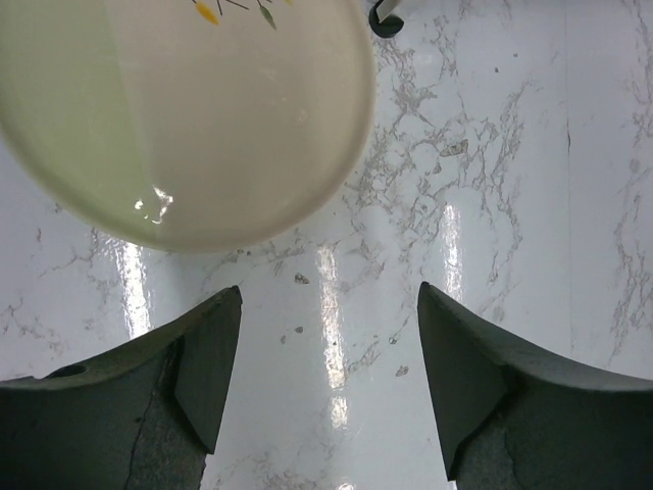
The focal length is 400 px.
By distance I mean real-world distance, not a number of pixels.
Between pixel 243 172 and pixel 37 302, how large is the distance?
13.3 cm

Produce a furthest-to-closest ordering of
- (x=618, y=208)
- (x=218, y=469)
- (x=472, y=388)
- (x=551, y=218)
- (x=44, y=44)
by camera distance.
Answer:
(x=618, y=208) > (x=551, y=218) > (x=218, y=469) > (x=44, y=44) > (x=472, y=388)

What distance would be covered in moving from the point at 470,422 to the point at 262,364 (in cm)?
18.5

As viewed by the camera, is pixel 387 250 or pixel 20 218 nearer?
pixel 20 218

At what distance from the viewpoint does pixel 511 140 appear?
0.310 meters

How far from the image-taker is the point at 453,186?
29.5cm

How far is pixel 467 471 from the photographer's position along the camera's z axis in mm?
95

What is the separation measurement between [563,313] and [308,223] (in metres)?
0.240

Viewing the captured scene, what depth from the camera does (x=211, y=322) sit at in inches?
4.47

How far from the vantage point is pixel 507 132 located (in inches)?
12.15

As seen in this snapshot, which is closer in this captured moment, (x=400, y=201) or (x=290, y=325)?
(x=290, y=325)

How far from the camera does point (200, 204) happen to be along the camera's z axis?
237mm

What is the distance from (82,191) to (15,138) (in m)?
0.037

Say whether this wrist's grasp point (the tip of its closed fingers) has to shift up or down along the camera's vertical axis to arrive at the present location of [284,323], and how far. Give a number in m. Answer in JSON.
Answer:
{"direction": "down", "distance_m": 0.031}

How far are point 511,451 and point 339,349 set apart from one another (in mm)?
207

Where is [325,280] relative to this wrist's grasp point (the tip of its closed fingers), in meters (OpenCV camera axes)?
(-0.002, 0.004, 0.118)

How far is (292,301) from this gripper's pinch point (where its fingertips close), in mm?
115

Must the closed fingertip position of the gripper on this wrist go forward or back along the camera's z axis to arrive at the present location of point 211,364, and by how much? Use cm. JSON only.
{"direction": "back", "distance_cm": 3.5}

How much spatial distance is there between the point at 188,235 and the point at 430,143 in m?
0.176

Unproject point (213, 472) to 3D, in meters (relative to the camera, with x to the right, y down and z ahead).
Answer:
(-0.075, 0.143, 0.251)

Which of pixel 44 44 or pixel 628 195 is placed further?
pixel 628 195

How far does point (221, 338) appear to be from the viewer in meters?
0.124

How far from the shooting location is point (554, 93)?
32.2 cm

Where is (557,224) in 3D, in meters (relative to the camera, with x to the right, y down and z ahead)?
(0.188, -0.019, 0.332)

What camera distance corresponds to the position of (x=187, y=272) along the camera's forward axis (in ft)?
0.780

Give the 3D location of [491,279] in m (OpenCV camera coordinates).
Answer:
(0.125, 0.026, 0.313)

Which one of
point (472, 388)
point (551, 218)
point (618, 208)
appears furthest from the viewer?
point (618, 208)
